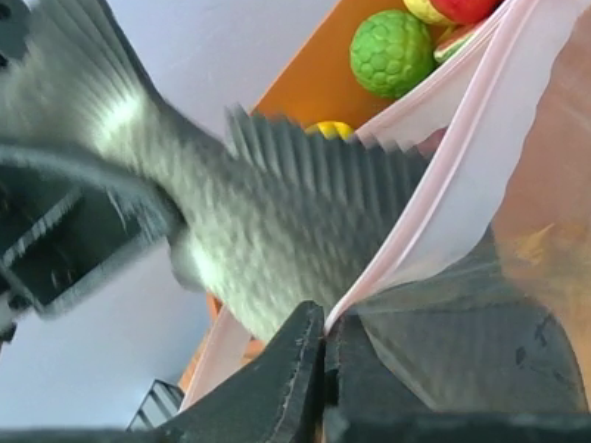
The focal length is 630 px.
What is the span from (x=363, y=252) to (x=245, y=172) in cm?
3.7

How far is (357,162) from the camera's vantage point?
161mm

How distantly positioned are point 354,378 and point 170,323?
0.791m

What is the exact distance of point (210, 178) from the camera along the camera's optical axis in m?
0.166

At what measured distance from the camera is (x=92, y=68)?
17.7 cm

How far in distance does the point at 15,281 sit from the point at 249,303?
0.094m

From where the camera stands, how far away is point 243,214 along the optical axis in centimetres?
16.2

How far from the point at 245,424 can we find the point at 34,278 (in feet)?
0.506

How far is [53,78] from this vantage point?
0.596 ft

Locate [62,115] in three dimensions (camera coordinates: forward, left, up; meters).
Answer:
(0.182, 0.064, 0.029)

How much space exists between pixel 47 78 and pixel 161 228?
0.178 ft

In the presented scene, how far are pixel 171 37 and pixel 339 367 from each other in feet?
2.458

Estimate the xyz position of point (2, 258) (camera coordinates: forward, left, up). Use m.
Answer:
(0.209, 0.092, -0.012)

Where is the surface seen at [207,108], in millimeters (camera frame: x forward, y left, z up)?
(828, 110, 145)

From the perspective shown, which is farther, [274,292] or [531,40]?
[274,292]

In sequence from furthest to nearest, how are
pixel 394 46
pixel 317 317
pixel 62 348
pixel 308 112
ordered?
pixel 62 348, pixel 308 112, pixel 394 46, pixel 317 317

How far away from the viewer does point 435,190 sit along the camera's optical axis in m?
0.139

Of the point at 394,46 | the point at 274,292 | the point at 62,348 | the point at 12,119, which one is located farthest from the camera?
the point at 62,348

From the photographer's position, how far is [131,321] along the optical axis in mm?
835

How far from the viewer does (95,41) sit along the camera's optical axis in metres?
0.176

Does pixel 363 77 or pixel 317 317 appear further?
pixel 363 77

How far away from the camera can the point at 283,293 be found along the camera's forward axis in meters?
0.158

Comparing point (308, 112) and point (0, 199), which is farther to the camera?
point (308, 112)
